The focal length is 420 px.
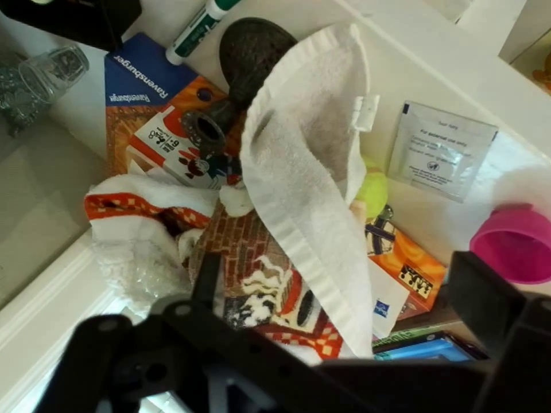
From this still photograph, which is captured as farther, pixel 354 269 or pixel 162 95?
pixel 162 95

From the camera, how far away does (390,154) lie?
1.155ft

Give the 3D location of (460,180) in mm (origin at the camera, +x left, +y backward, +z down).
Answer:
(-141, -328, -20)

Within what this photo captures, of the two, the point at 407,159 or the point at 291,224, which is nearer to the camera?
the point at 291,224

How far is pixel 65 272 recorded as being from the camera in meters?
0.54

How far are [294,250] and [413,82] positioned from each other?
0.14 m

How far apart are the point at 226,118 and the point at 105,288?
0.36m

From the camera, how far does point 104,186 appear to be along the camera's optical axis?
0.34m

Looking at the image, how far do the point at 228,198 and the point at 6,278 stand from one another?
0.42 m

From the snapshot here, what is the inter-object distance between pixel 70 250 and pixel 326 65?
0.43 m

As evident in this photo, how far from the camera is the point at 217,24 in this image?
1.146 ft

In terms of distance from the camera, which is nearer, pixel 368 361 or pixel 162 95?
pixel 368 361

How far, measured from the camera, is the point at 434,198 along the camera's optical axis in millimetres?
357

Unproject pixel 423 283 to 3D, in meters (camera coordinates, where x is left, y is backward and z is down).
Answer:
(-0.133, -0.385, 0.070)

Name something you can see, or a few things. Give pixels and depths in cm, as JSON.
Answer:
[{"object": "yellow-green ball", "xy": [373, 189], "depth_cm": 32.9}, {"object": "small white packet", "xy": [441, 150], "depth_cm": 31.8}, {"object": "pink cup", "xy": [518, 244], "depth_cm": 32.6}, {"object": "crumpled white towel", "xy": [297, 144], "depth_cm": 28.4}]

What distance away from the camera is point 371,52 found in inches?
11.66

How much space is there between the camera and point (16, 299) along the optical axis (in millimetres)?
516

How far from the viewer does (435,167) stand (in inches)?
13.01
